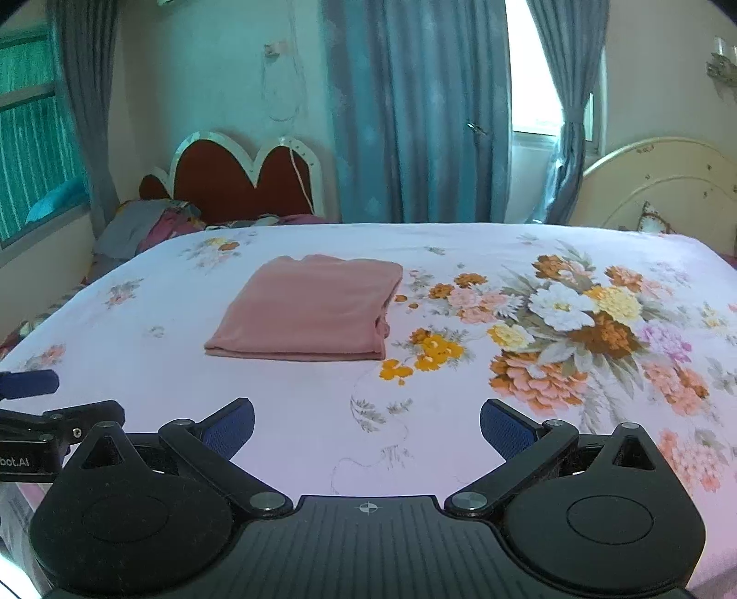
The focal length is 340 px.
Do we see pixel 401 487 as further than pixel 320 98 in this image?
No

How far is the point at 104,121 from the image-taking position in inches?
58.15

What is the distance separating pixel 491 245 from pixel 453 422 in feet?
1.80

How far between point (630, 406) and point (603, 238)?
66.2 centimetres

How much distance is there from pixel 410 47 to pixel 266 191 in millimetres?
1050

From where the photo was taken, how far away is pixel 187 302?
0.56 m

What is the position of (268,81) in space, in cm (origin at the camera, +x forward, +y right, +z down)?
(145.6, -49.1, -123.6)

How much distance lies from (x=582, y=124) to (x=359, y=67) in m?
1.06

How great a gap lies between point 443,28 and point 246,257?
1.33 metres

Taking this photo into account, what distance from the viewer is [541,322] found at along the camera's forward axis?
0.33 meters

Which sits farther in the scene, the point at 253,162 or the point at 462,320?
the point at 253,162

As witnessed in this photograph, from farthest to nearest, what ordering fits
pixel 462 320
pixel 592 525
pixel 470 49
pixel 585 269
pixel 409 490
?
pixel 470 49 → pixel 585 269 → pixel 462 320 → pixel 409 490 → pixel 592 525

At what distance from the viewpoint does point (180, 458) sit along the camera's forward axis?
6.7cm

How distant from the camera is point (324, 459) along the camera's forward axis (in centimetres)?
23.0

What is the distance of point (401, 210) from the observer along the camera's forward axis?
1619 millimetres

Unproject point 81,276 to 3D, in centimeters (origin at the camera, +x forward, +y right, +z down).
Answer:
(159.5, -175.3, -23.8)

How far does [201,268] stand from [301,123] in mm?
1233

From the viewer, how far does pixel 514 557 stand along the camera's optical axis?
4.1 centimetres

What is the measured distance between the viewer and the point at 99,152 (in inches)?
59.39

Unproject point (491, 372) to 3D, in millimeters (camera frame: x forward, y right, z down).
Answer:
(279, 114, 50)

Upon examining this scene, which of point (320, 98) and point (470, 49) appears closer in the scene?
point (470, 49)

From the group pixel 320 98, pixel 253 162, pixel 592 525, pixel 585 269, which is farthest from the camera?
pixel 253 162

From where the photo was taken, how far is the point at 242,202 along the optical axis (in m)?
1.76
